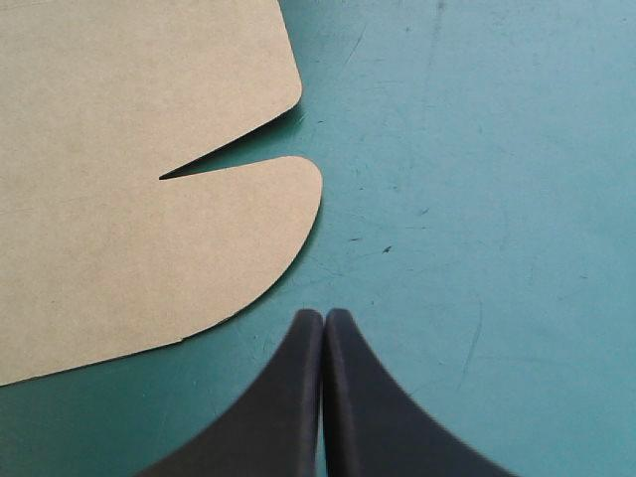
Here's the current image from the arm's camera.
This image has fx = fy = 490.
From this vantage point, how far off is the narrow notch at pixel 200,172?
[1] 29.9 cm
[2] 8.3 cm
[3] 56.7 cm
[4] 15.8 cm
1
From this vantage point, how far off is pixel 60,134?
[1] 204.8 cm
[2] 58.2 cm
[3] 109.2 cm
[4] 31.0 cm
4
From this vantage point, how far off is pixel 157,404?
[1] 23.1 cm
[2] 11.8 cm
1
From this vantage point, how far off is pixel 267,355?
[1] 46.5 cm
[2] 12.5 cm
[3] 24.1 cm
3
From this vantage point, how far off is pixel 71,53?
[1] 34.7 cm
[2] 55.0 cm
1
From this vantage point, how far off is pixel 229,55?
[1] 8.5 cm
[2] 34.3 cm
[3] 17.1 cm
2
